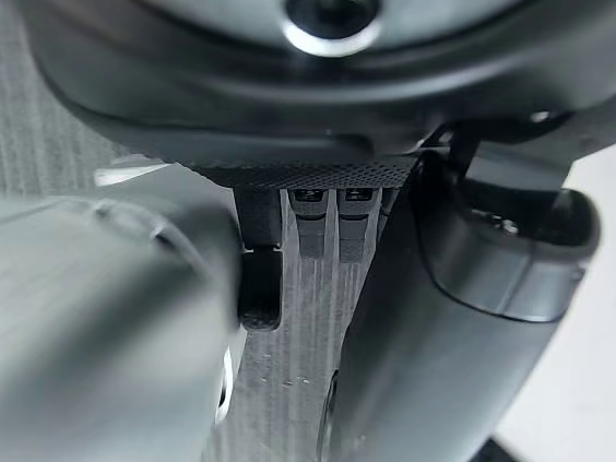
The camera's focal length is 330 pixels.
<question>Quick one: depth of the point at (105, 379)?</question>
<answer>7.1 centimetres</answer>
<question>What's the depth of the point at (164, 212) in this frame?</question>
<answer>11.6 centimetres</answer>
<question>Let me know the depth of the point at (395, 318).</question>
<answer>6.4 centimetres</answer>
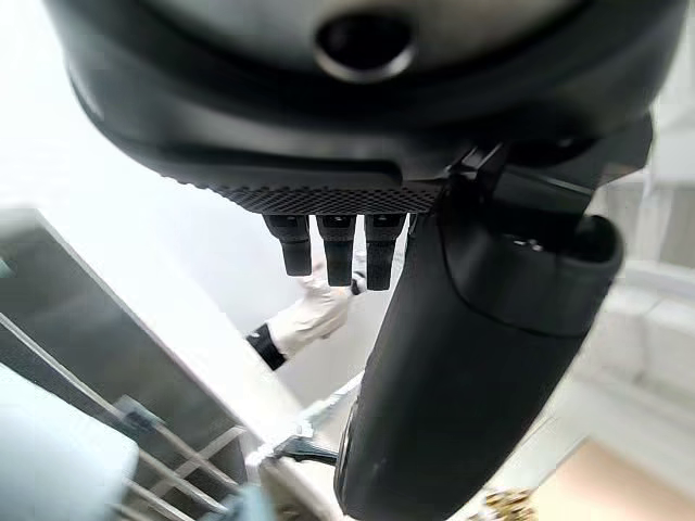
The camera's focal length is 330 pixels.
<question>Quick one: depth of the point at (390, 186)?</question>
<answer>6.9 centimetres</answer>
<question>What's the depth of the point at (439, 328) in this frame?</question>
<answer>7.0 centimetres</answer>
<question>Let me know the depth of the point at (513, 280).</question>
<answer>6.1 centimetres</answer>
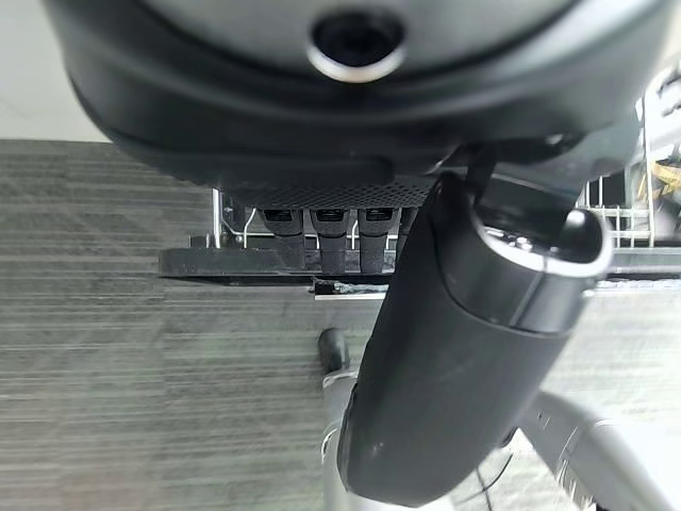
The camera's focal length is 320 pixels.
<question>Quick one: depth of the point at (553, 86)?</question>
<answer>4.9 centimetres</answer>
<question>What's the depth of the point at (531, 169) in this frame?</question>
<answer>5.7 centimetres</answer>
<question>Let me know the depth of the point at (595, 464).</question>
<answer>40.1 centimetres</answer>
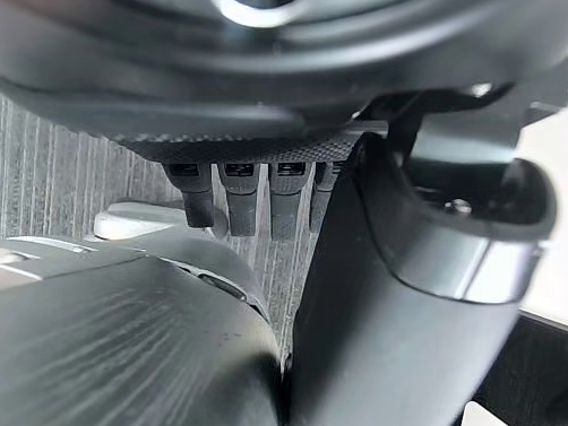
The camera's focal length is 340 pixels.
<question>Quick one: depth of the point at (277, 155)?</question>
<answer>8.8 centimetres</answer>
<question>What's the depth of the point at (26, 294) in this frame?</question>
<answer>6.7 centimetres</answer>
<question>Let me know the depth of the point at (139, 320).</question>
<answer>7.9 centimetres</answer>
